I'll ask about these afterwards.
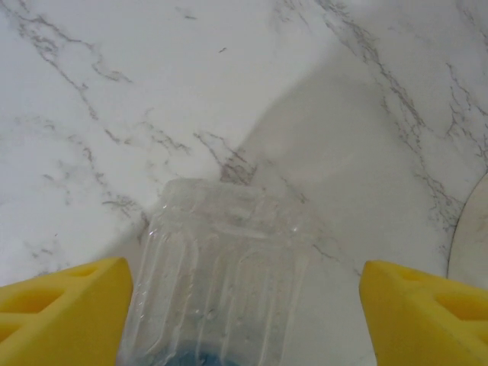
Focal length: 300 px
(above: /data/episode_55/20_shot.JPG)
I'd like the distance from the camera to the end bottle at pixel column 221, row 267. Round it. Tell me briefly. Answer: 6 inches, roughly.
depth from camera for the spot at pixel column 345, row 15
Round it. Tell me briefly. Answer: Maybe 8 inches.
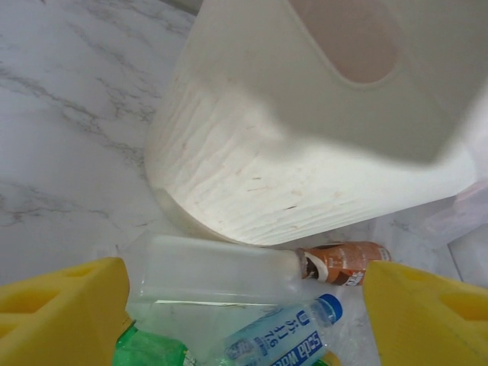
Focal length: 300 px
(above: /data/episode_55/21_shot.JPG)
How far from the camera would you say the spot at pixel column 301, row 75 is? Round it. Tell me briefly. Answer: Close to 6 inches.
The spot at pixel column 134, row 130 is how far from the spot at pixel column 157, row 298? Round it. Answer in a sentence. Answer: The distance is about 7 inches.
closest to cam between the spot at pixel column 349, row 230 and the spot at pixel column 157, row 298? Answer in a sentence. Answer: That's the spot at pixel column 157, row 298.
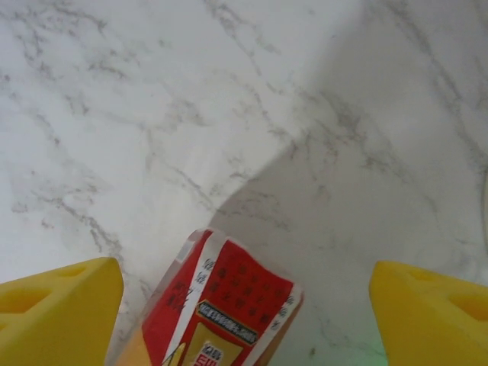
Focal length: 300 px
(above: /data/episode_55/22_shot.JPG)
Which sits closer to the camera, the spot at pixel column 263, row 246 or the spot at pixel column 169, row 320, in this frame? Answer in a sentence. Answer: The closer one is the spot at pixel column 169, row 320.
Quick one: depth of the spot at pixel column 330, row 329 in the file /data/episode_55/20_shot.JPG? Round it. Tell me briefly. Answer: Roughly 6 inches from the viewpoint.
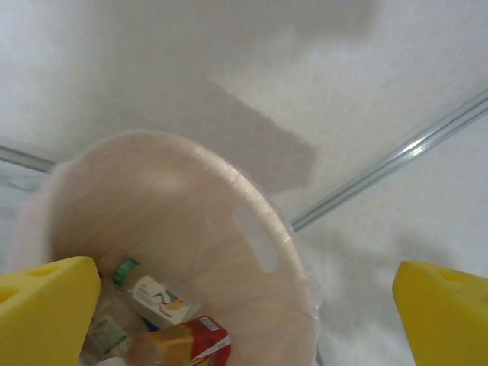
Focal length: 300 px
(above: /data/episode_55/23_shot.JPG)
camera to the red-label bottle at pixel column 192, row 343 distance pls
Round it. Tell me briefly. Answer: Somewhere near 11 inches.
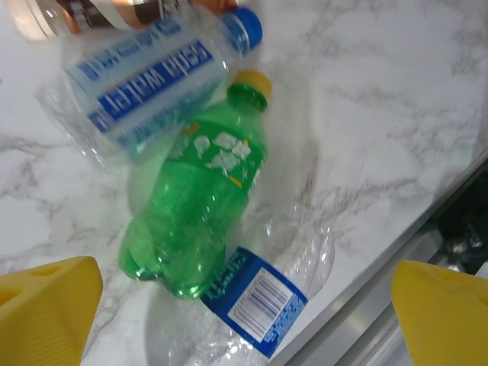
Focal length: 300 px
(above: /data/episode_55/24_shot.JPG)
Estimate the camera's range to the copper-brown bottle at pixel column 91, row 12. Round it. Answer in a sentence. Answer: It's roughly 8 inches from the lens.
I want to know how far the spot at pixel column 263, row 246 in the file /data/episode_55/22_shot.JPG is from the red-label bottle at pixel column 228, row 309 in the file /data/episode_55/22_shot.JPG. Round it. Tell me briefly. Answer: Somewhere around 3 inches.
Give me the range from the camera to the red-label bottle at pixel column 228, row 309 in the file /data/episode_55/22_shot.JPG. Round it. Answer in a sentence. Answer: I'd say 5 inches.
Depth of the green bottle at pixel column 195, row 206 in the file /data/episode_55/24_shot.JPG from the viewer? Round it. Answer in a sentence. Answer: I'd estimate 7 inches.
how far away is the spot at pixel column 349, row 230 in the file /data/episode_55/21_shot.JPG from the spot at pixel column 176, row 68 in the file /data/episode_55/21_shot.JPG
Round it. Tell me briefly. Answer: Approximately 14 inches.
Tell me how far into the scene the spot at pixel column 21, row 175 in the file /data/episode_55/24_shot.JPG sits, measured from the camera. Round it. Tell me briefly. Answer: Somewhere near 7 inches.
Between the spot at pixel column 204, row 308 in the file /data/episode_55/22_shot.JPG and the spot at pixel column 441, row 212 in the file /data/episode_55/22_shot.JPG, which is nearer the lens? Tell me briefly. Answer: the spot at pixel column 204, row 308 in the file /data/episode_55/22_shot.JPG
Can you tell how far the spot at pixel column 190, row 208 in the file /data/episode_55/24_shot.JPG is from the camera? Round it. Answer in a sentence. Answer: The depth is 7 inches.
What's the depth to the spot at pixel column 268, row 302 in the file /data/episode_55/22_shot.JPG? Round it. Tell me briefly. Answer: Somewhere near 5 inches.
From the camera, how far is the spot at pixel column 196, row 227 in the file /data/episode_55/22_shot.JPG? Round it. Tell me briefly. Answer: Somewhere near 7 inches.
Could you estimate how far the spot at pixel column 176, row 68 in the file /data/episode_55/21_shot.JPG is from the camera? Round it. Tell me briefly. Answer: Approximately 10 inches.
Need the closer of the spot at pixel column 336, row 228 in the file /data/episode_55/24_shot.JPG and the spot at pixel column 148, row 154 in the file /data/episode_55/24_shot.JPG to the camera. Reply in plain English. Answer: Going with the spot at pixel column 148, row 154 in the file /data/episode_55/24_shot.JPG.
